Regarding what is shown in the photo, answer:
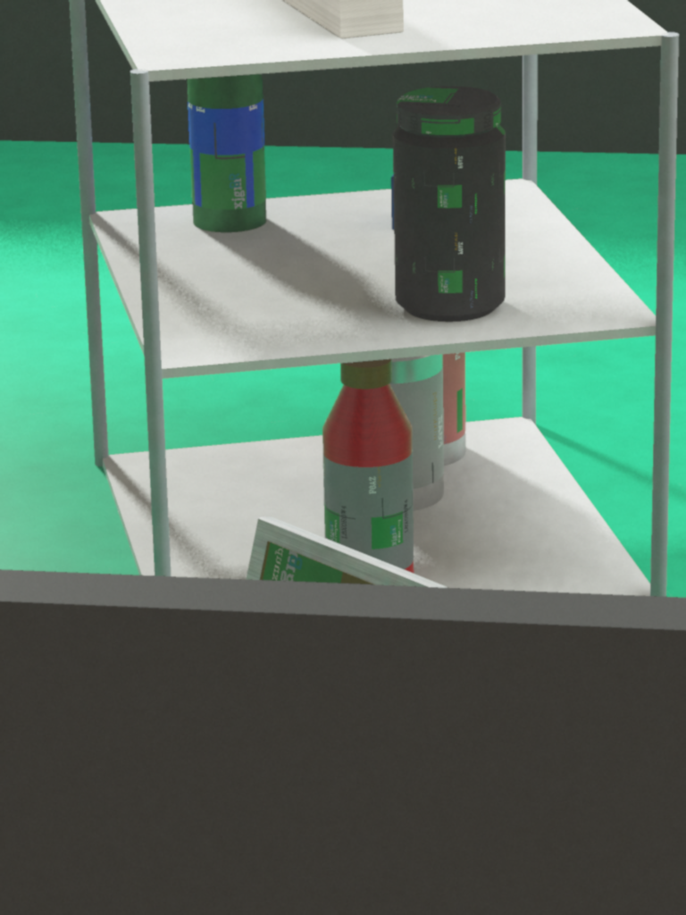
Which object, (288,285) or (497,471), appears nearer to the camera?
(288,285)

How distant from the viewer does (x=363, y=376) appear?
172.0 centimetres

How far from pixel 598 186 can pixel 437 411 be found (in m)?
0.725

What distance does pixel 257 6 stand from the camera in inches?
67.48

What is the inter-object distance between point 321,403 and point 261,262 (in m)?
0.278

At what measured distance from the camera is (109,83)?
2687 millimetres

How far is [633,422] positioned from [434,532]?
9.51 inches

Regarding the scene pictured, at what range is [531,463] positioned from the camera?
195.4 cm

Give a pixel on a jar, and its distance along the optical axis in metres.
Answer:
(449,204), 1.676 metres

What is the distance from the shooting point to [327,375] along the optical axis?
2132 millimetres

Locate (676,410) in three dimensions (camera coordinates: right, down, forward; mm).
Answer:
(229, -32, 2054)

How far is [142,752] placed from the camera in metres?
0.794

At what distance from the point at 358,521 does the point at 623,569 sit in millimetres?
170

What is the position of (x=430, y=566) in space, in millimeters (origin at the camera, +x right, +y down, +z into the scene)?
(53, 66, 1803)

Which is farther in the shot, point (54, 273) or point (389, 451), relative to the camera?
point (54, 273)

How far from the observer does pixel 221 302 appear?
1.749 metres

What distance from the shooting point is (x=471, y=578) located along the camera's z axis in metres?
1.786

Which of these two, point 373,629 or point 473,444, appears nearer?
point 373,629
